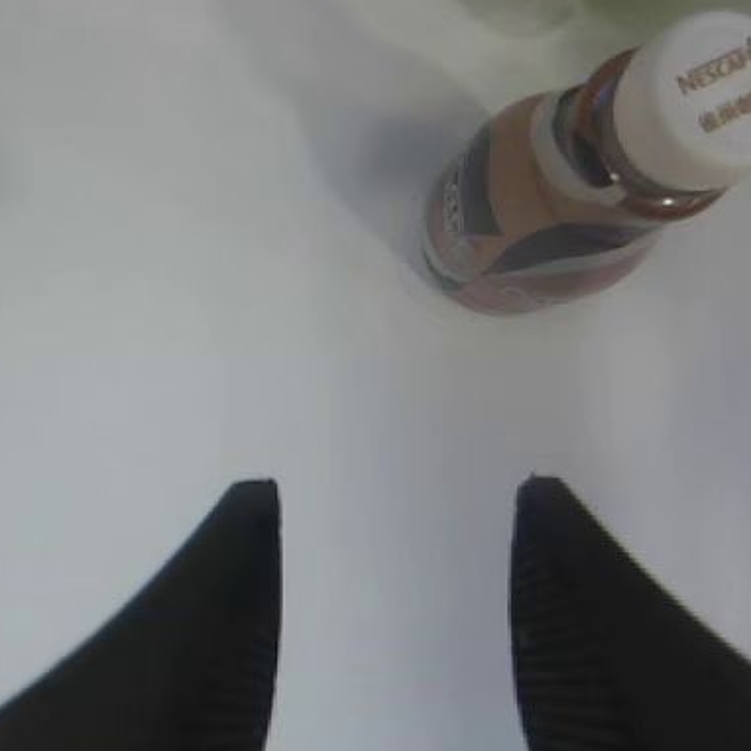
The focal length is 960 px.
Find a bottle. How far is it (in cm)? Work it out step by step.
Position in the image: (569, 183)
Endpoints: (573, 88), (651, 245)
Apparent span = sqrt((651 - 573)^2 + (245 - 88)^2) = 175 px
Real span ≈ 4.3 cm
Distance from the camera = focal length * real span / apparent span = 960 * 4.3 / 175 = 23.6 cm
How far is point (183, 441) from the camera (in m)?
0.321
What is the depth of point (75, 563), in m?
0.311
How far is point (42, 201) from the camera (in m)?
0.323
